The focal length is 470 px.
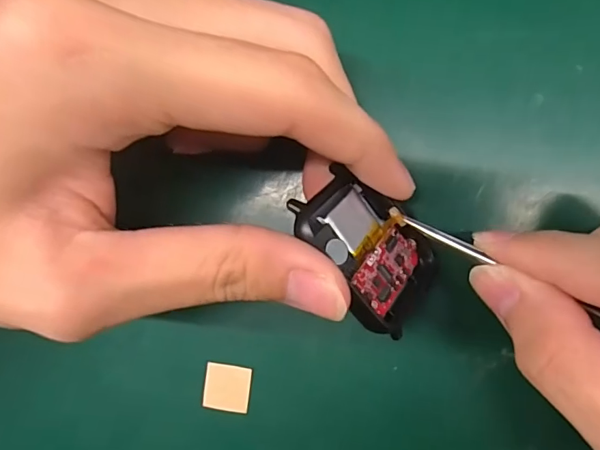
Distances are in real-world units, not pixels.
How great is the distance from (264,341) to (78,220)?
0.07 m

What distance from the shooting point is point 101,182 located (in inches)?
4.53

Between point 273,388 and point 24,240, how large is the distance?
3.39 inches

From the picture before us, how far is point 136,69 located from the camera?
0.10 meters

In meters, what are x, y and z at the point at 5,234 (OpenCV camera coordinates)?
(-0.062, 0.003, 0.110)

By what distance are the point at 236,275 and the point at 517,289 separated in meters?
0.07

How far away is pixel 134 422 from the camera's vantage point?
0.17m

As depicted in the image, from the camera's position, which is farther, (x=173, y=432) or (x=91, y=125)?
(x=173, y=432)

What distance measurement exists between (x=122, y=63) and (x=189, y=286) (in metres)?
0.05

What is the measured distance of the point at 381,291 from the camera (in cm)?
13.1

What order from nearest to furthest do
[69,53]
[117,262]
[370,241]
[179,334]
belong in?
[69,53]
[117,262]
[370,241]
[179,334]

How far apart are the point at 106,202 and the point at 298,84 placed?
2.14 inches

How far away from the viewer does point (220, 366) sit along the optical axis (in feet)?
0.52

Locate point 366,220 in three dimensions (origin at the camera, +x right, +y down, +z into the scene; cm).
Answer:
(2.0, -0.1, 13.9)

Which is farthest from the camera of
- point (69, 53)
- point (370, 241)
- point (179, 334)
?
point (179, 334)

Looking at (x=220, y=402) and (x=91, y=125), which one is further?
(x=220, y=402)

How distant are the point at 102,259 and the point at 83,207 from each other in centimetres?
1.3

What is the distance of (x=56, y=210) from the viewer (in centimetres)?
11.3

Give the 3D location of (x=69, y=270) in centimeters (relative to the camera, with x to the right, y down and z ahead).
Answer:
(-4.9, 1.0, 10.9)

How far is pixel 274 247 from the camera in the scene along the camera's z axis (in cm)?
11.6

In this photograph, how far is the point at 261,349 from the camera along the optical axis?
15.7cm

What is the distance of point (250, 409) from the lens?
0.16 m

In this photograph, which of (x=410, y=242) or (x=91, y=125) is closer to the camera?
(x=91, y=125)
